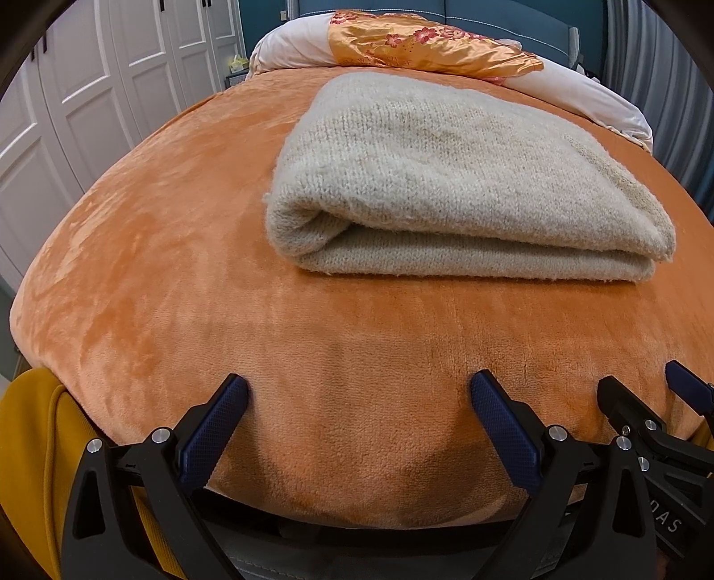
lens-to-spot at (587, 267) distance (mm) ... 109
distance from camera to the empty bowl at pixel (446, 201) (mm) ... No empty bowl visible
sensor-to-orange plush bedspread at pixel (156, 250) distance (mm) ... 147
